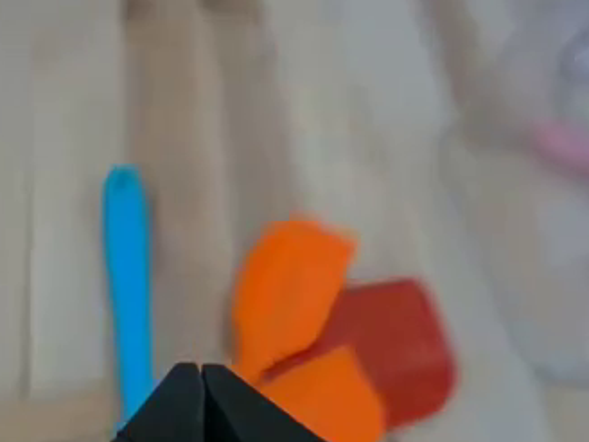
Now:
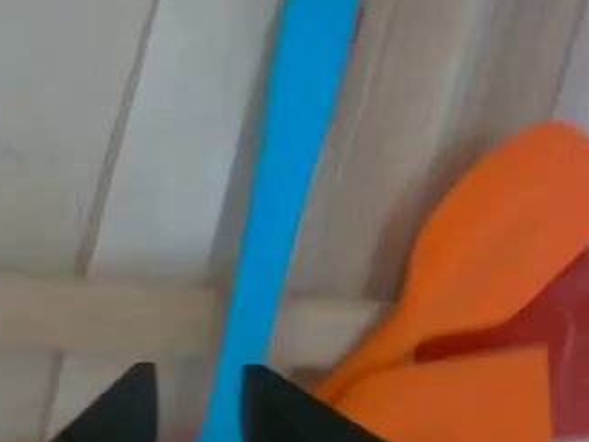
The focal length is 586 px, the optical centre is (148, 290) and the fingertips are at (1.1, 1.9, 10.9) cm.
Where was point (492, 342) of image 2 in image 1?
[311, 353]
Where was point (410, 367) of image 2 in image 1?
[266, 384]
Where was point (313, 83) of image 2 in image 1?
[133, 244]
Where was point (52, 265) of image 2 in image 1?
[4, 393]
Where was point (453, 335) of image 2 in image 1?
[285, 358]
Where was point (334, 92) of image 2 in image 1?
[147, 245]
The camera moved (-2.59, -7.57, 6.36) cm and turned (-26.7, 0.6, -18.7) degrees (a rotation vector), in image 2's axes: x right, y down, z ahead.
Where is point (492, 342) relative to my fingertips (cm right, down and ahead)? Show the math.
Same point in image 1: (311, 353)
Lens distortion: small
Without the rotation = (311, 353) rotated by (26.7, -0.6, 18.7) degrees = (327, 128)
Shift in y = 128 - 342 = -214 px
Pixels from centre = 128 - 290 = -162 px
Depth = (focal length · move down - pixels from centre · move ahead) / shift = (586 · (-7.57) - (-162) · 6.36) / (-214) = (-4436.02 - (-1030.32)) / (-214) = -3405.7 / (-214) = 15.9 cm
Right of the camera = (x - centre x) · depth / focal length = (492 - 148) · 15.9 / 586 = 9.3 cm
Down from the camera = (y - centre y) · depth / focal length = (342 - 290) · 15.9 / 586 = 1.4 cm
Offset = (right, down, depth) - fingertips = (9.3, 1.4, 15.9) - (1.1, 1.9, 10.9) = (8.2, -0.5, 5.0) cm
Between the fingers? no
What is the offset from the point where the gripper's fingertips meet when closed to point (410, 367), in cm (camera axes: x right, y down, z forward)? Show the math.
Same point in image 1: (266, 384)
Lens distortion: small
Without the rotation = (266, 384) rotated by (26.7, -0.6, 18.7) degrees = (270, 143)
Shift in y = 143 - 367 = -224 px
Pixels from centre = 143 - 290 = -147 px
Depth = (focal length · move down - pixels from centre · move ahead) / shift = (586 · (-7.57) - (-147) · 6.36) / (-224) = (-4436.02 - (-934.92)) / (-224) = -3501.1 / (-224) = 15.6 cm
Right of the camera = (x - centre x) · depth / focal length = (410 - 148) · 15.6 / 586 = 7.0 cm
Down from the camera = (y - centre y) · depth / focal length = (367 - 290) · 15.6 / 586 = 2.0 cm
Offset = (right, down, depth) - fingertips = (7.0, 2.0, 15.6) - (1.1, 1.9, 10.9) = (5.9, 0.1, 4.7) cm
Between the fingers? no
